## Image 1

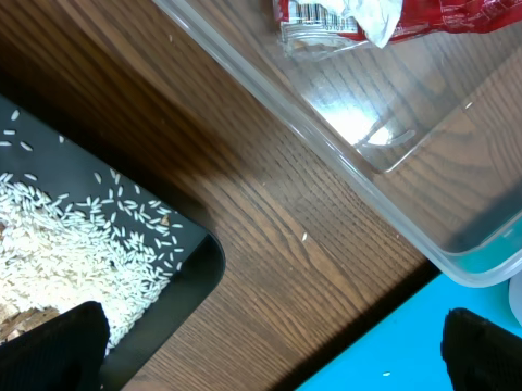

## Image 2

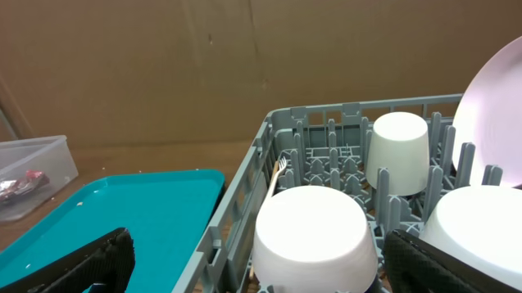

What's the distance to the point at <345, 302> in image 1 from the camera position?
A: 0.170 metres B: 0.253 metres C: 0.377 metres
B
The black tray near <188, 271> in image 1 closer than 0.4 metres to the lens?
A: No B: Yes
B
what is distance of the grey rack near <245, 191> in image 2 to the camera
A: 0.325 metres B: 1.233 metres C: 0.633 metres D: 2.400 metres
A
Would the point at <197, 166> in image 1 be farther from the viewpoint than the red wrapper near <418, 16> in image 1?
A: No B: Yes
B
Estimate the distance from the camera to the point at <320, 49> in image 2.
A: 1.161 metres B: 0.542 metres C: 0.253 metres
B
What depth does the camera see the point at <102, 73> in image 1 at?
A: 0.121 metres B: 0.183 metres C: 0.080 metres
B
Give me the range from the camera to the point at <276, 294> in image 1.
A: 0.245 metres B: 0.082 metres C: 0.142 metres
A
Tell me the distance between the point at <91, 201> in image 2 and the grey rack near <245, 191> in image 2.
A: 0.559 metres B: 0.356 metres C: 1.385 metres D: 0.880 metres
B
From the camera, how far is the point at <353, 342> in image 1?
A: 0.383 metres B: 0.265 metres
B
